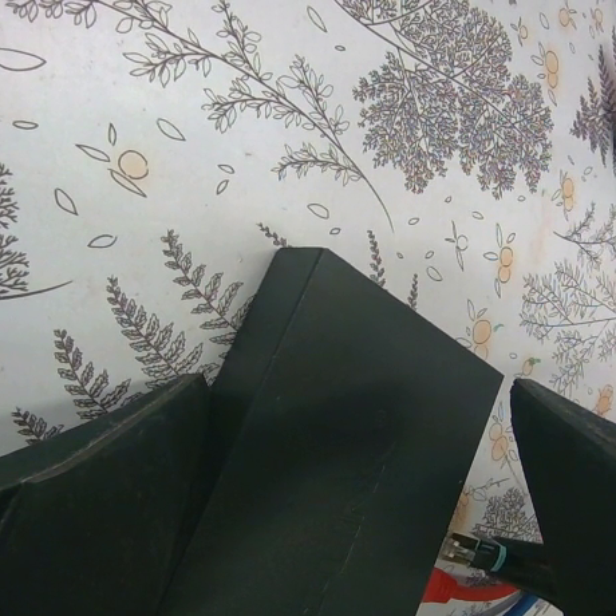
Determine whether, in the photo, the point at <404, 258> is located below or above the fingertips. In the photo, the point at <404, 258> is above the fingertips.
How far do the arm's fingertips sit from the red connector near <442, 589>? Distance from the claw tips to the red connector near <442, 589> is estimated at 117 mm.
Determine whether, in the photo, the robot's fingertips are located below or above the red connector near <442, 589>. The robot's fingertips appear above the red connector near <442, 589> in the photo.
